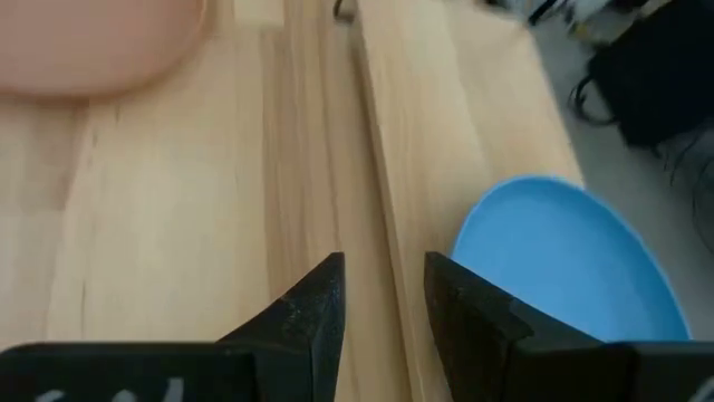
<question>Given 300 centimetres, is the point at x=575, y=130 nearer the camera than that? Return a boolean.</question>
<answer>True</answer>
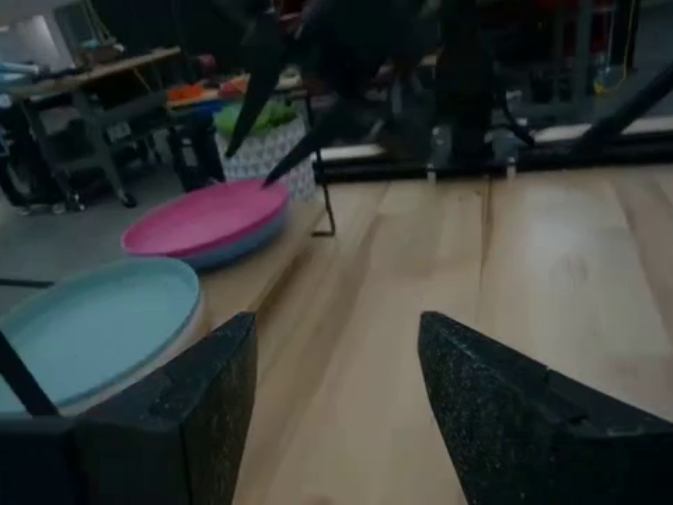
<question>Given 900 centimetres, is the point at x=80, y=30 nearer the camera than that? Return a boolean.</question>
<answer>True</answer>
